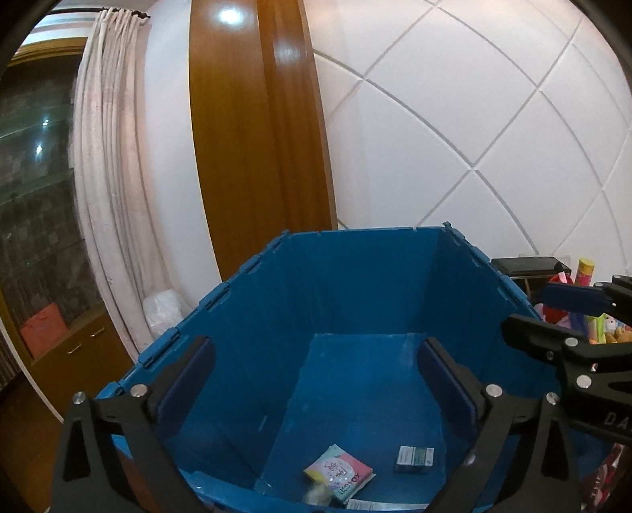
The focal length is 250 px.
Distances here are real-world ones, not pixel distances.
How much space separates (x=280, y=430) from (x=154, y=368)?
320 millimetres

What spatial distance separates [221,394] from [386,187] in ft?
2.205

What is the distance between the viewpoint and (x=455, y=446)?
0.849ft

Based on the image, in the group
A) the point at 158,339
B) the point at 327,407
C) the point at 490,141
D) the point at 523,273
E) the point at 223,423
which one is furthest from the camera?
the point at 490,141

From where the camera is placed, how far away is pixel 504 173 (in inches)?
21.64

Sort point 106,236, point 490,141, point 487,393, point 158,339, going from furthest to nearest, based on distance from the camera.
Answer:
1. point 106,236
2. point 490,141
3. point 158,339
4. point 487,393

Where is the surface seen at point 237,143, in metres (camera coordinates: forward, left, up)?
(0.643, 0.230, 0.335)

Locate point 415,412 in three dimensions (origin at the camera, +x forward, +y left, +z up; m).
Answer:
(0.384, -0.197, -0.306)

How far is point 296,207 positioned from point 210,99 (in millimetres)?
466

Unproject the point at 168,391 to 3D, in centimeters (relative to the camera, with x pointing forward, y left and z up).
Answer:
(6.5, 5.2, -4.7)

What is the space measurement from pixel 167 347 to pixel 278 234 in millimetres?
524

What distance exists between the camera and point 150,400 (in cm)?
5.8

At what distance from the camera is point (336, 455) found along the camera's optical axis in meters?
0.293

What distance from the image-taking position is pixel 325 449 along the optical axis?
13.39 inches

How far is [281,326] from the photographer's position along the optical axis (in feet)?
1.600

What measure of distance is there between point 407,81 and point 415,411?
848mm

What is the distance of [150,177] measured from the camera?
3.393 feet

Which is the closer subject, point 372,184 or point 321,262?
point 321,262

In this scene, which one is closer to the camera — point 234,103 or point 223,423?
point 223,423

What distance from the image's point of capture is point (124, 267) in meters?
0.833

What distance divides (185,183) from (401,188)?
91.0 centimetres

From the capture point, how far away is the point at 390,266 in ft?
1.940

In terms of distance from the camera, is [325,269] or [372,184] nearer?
[325,269]
